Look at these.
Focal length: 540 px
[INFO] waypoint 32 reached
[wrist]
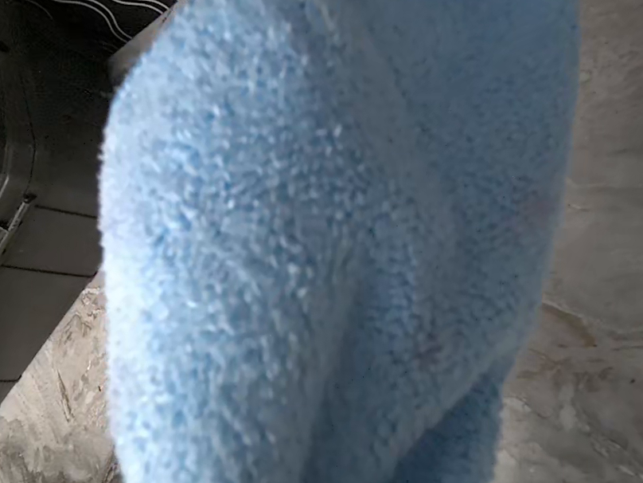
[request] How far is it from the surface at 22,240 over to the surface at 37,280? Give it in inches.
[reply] 2.4 inches.
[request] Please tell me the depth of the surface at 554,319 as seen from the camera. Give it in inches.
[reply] 8.8 inches.
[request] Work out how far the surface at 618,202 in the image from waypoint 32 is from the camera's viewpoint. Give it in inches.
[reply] 8.7 inches.
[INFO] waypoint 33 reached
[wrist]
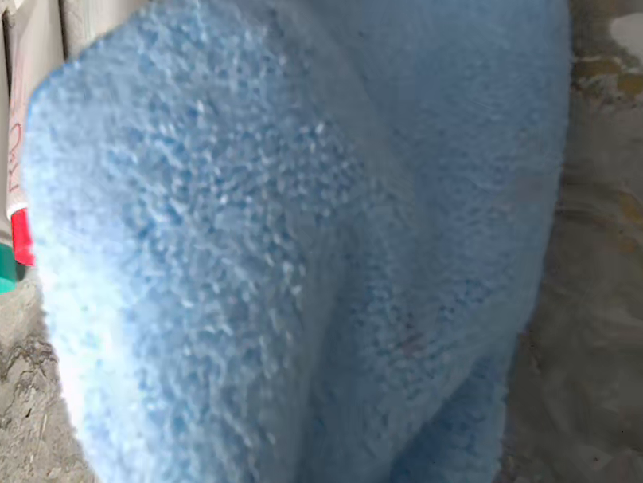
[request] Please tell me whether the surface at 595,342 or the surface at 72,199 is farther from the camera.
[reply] The surface at 595,342.
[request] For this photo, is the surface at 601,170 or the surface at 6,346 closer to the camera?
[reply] The surface at 601,170.
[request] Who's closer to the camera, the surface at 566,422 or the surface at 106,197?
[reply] The surface at 106,197.
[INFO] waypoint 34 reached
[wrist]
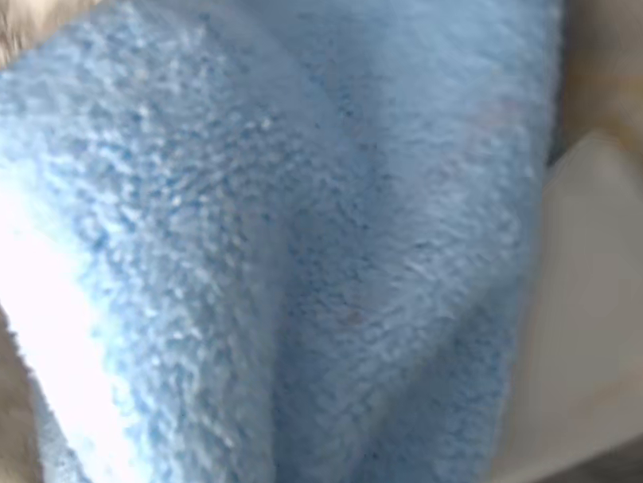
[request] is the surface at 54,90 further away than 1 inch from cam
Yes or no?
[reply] Yes.
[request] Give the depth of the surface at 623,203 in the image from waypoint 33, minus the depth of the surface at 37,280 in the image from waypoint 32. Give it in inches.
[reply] -11.1 inches.
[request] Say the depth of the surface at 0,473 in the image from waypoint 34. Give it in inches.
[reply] 10.3 inches.
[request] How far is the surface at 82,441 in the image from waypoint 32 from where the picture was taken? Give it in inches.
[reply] 17.3 inches.
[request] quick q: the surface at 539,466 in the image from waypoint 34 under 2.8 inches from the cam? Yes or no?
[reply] No.
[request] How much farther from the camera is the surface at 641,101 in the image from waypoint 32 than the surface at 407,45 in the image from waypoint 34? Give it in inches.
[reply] 4.3 inches.
